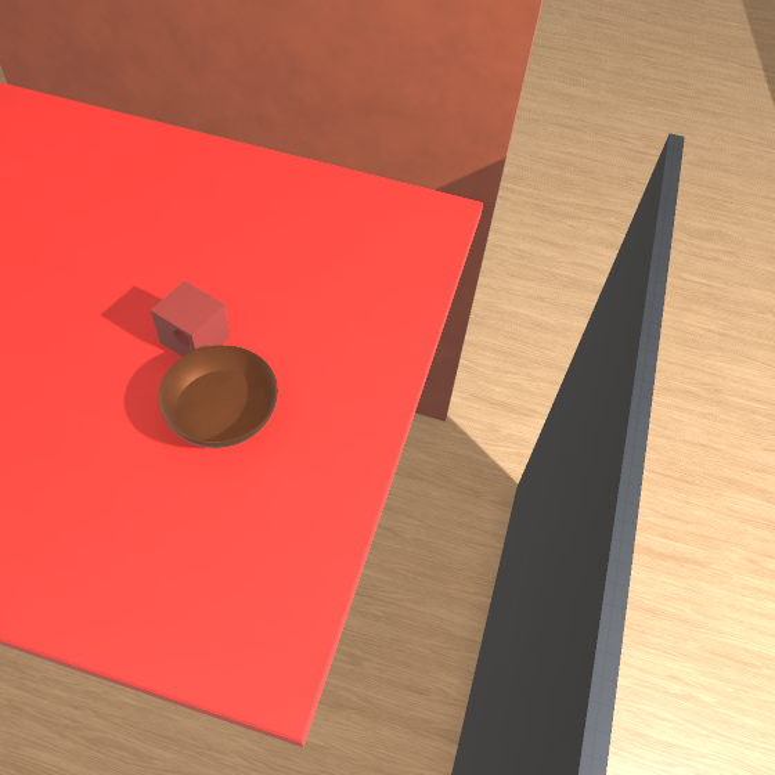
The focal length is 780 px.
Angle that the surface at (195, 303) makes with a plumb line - 90 degrees
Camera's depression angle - 56 degrees
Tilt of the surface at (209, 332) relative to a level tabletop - 90 degrees
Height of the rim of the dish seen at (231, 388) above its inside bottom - 3 centimetres
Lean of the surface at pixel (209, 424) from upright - 90 degrees
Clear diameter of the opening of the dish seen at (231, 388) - 13 centimetres
